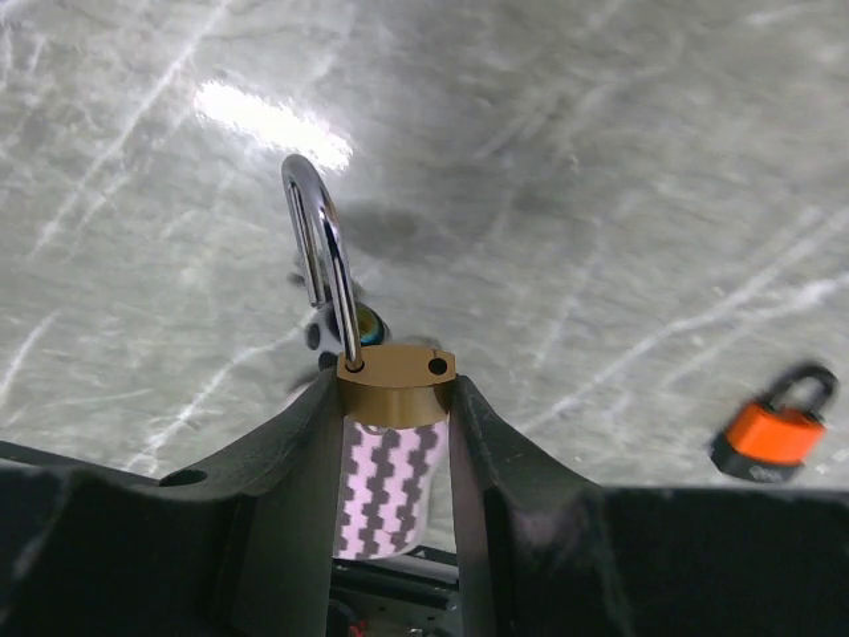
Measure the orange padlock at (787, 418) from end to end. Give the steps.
Physical size ≈ 7.4 cm
Edge pixels: (738, 476), (830, 370)
Size in the image = sqrt((830 - 738)^2 + (476 - 370)^2) = 140 px
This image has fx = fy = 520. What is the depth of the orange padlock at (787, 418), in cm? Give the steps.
Depth = focal length * physical size / size in the image = 520 * 7.4 / 140 = 27.5 cm
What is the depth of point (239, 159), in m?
0.204
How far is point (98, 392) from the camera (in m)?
0.272
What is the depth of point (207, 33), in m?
0.178
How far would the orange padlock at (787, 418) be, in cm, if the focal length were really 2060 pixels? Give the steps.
Depth = focal length * physical size / size in the image = 2060 * 7.4 / 140 = 108.9 cm
